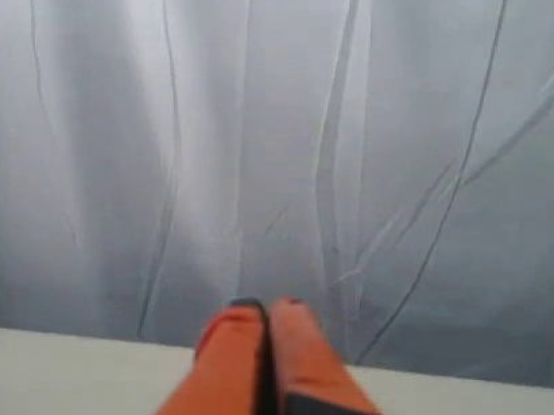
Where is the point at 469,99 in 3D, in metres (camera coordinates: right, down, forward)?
(0.226, -0.128, 0.781)

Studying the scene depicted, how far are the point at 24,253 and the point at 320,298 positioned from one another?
383 mm

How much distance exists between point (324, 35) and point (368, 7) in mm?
60

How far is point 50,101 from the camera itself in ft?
2.663

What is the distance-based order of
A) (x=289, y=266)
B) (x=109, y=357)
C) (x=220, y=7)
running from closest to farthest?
(x=109, y=357)
(x=220, y=7)
(x=289, y=266)

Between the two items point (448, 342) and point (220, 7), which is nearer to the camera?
point (220, 7)

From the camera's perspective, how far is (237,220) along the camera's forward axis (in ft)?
2.739

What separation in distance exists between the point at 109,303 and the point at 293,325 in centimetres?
79.4

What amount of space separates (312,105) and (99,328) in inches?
15.59

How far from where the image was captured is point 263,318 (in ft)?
0.351

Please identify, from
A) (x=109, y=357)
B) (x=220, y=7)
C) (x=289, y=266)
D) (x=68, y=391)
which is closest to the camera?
(x=68, y=391)

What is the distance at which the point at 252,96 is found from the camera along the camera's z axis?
0.797 meters

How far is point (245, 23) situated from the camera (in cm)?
77.6

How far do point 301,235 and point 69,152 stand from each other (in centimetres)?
30.8

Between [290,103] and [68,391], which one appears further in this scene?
[290,103]

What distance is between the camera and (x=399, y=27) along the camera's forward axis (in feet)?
2.514

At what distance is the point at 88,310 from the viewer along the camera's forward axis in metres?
0.864

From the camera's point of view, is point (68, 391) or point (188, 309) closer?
point (68, 391)

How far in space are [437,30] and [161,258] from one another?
43.7cm

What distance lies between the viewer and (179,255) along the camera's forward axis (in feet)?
2.781

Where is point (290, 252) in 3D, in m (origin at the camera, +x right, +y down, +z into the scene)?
(0.017, 0.057, 0.841)

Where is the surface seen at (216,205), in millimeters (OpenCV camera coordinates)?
(-76, -3, 832)

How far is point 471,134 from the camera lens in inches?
31.11
